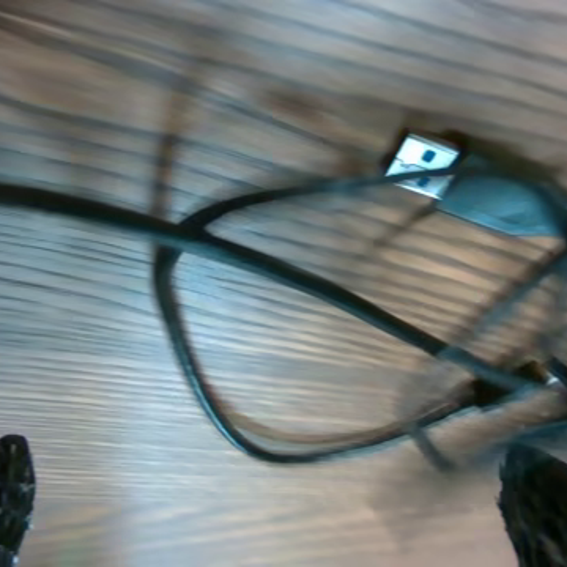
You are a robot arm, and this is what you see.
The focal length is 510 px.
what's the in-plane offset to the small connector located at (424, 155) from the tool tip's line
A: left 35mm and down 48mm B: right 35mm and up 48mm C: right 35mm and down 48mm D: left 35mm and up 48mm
B
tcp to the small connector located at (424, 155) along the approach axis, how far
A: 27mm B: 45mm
B
